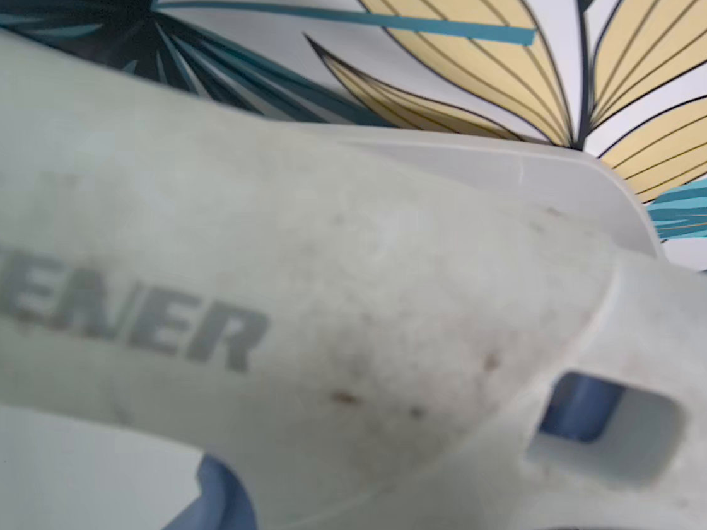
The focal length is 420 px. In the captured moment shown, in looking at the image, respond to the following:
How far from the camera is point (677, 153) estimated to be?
0.30 meters

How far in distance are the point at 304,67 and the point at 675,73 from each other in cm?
21.8

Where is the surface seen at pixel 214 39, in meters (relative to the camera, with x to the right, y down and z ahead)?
(-0.087, -0.131, 0.279)

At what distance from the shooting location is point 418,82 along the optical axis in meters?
0.28

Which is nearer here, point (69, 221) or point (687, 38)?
point (69, 221)

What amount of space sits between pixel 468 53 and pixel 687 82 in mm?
126

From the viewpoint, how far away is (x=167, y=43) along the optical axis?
0.946ft

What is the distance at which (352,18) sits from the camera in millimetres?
251

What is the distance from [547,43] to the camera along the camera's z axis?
24.5cm

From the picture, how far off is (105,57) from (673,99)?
0.37 m

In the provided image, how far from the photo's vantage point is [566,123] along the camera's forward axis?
294 mm

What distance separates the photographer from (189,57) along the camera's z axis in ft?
0.97

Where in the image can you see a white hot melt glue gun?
[210,256]

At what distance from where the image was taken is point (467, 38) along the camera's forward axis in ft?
0.82

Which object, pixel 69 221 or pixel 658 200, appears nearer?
pixel 69 221

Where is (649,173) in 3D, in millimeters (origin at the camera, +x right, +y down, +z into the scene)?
(222, -63, 323)

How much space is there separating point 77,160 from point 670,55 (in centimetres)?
29.5
